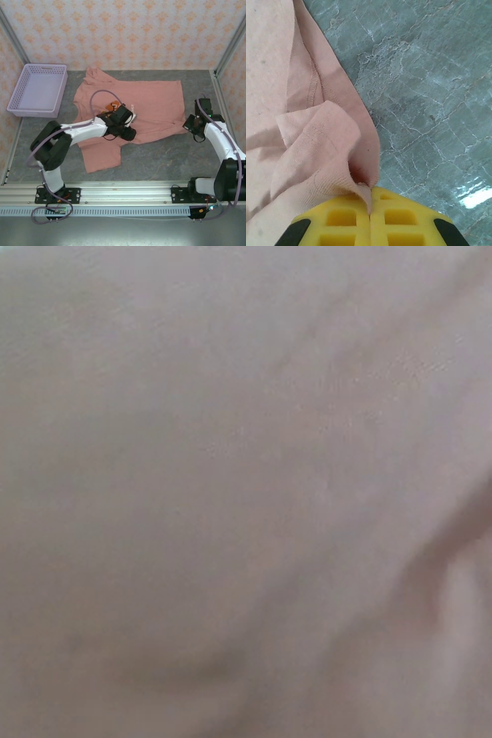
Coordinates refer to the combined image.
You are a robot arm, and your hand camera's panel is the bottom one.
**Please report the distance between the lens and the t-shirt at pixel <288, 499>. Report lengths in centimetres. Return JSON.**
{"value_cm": 12.6}

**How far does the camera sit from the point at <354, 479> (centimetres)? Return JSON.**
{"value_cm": 12.7}

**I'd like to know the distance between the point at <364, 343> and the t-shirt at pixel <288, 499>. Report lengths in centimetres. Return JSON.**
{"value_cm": 2.9}

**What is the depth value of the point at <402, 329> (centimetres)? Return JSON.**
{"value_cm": 13.0}

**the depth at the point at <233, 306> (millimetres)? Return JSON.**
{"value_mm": 128}

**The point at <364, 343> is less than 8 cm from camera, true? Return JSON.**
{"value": false}

